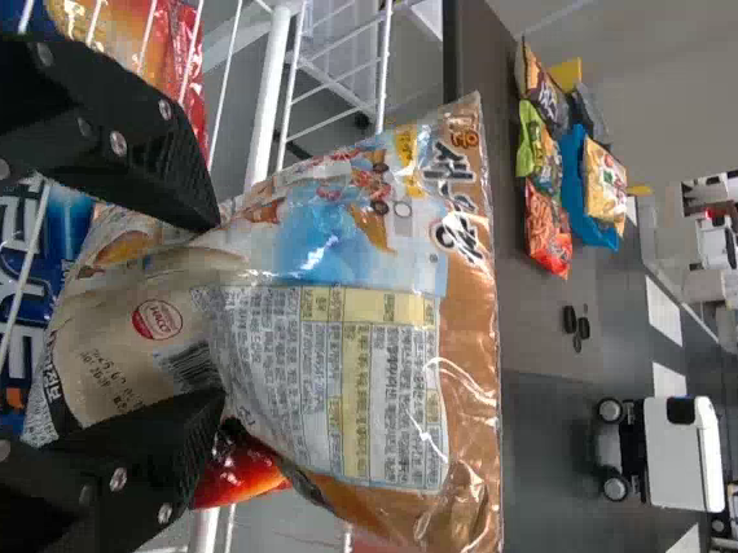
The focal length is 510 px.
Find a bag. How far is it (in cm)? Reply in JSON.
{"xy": [337, 304], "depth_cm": 15.1}
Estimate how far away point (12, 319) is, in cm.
24.5
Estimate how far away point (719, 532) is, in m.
6.595
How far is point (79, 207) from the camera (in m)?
0.255
